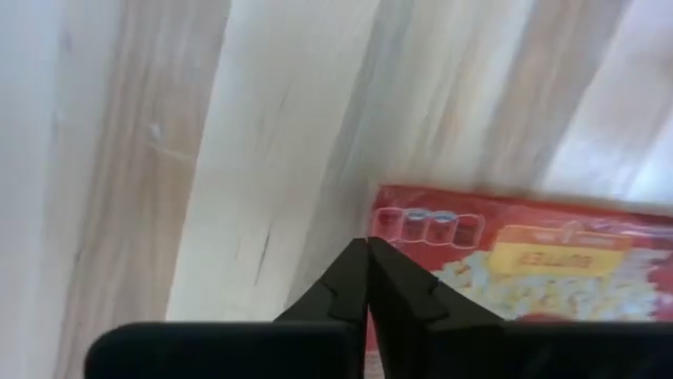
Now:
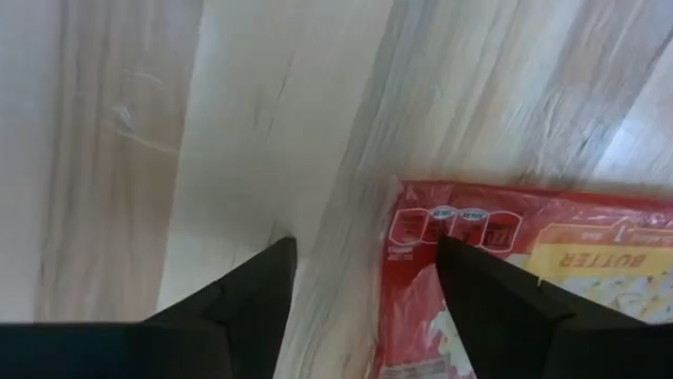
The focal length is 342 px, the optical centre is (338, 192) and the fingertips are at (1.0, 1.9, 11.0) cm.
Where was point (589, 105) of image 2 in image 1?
[536, 121]
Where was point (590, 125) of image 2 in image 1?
[539, 142]
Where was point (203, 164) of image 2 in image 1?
[215, 173]
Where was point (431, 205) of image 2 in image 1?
[407, 206]
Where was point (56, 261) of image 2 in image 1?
[88, 255]
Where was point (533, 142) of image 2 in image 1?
[490, 157]
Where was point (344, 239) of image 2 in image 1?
[332, 235]
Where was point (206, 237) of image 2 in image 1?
[215, 234]
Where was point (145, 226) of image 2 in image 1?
[165, 224]
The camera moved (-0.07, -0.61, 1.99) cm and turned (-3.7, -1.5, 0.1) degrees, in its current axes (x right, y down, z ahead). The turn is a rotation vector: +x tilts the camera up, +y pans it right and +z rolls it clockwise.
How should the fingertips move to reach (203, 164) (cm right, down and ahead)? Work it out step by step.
In image 1: (215, 173)
Lens distortion: small
Corrected for the turn = (215, 173) rotated by (3.7, 1.5, -0.1) degrees = (224, 151)
Parallax in x = 224 - 203 = 21 px
Pixels from centre = 224 - 338 = -114 px
Depth = (focal length × move right - pixels from centre × move ahead) / parallax = (342 × (-0.07) - (-114) × 1.99) / 21 = (-23.94 - (-226.86)) / 21 = 202.92 / 21 = 9.7 cm
Right of the camera = (x - centre x) × depth / focal length = (203 - 338) × 9.7 / 342 = -3.8 cm
Down from the camera = (y - centre y) × depth / focal length = (164 - 192) × 9.7 / 342 = -0.8 cm
Offset = (right, down, depth) - fingertips = (-3.8, -0.8, 9.7) - (1.0, 1.9, 11.0) = (-4.8, -2.7, -1.3) cm
If I closed now, would that point be between the fingertips? no
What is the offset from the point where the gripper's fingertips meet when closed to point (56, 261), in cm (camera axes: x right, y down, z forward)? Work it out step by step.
In image 1: (88, 255)
Lens distortion: small
Corrected for the turn = (88, 255) rotated by (3.7, 1.5, -0.1) degrees = (104, 232)
Parallax in x = 104 - 56 = 48 px
Pixels from centre = 104 - 338 = -234 px
Depth = (focal length × move right - pixels from centre × move ahead) / parallax = (342 × (-0.07) - (-234) × 1.99) / 48 = (-23.94 - (-465.66)) / 48 = 441.72 / 48 = 9.2 cm
Right of the camera = (x - centre x) × depth / focal length = (56 - 338) × 9.2 / 342 = -7.6 cm
Down from the camera = (y - centre y) × depth / focal length = (261 - 192) × 9.2 / 342 = 1.9 cm
Offset = (right, down, depth) - fingertips = (-7.6, 1.9, 9.2) - (1.0, 1.9, 11.0) = (-8.6, 0.0, -1.8) cm
If I closed now, would that point be between the fingertips? no
